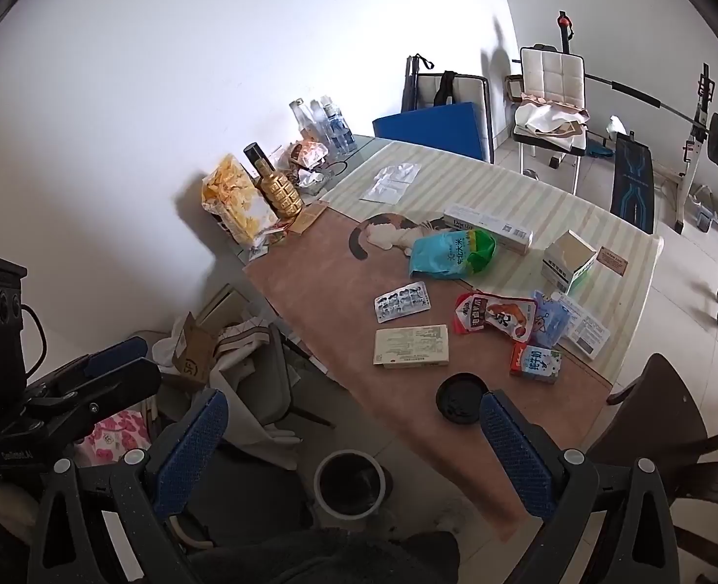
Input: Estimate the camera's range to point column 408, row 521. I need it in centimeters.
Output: About 88.7 cm.
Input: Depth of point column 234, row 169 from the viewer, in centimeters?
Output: About 76.3 cm.
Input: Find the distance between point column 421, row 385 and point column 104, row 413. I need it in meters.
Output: About 0.479 m.
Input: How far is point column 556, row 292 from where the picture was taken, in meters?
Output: About 0.484 m.
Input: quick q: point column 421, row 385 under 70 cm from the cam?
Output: Yes.
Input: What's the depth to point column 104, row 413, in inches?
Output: About 3.4 in.
